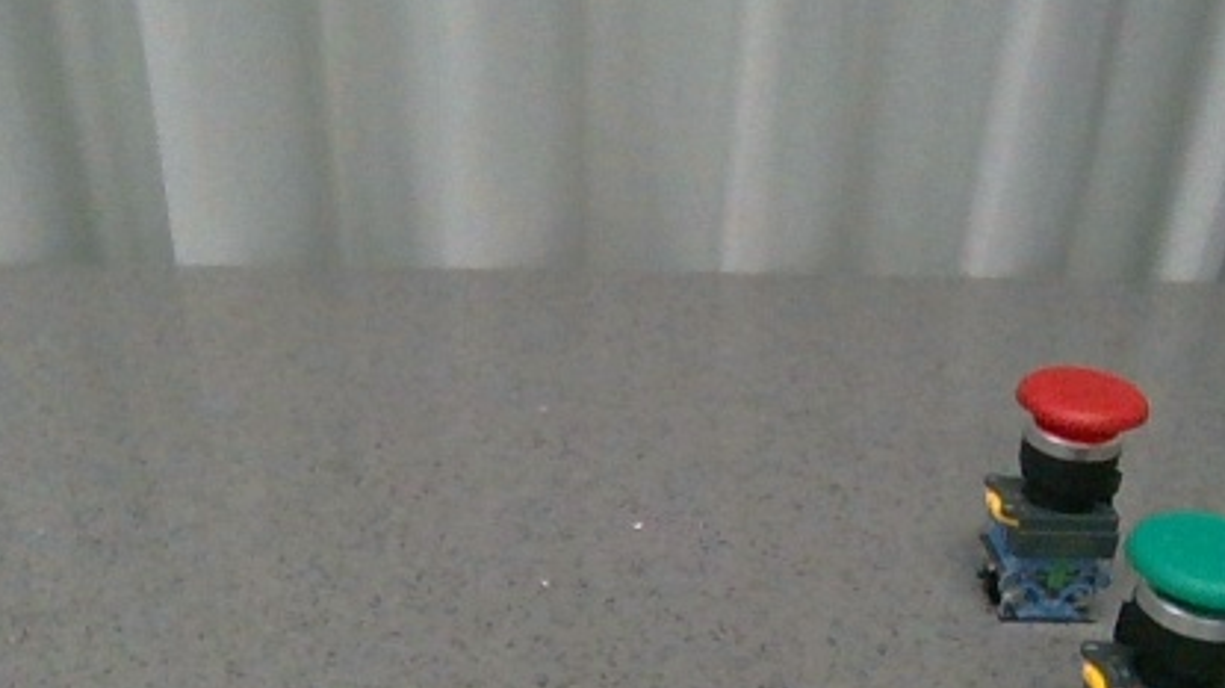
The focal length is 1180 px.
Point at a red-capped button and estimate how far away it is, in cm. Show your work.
Location: (1075, 403)
Edges: (1022, 406), (1146, 406)
Apparent size = 1146 - 1022 = 124 px
Real size ~ 3.6 cm
Distance = focal length * real size / apparent size = 1180 * 3.6 / 124 = 34.3 cm
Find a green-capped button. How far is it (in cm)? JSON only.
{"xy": [1199, 559], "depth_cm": 27.3}
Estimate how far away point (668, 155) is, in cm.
66.4
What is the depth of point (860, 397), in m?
0.531
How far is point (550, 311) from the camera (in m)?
0.625
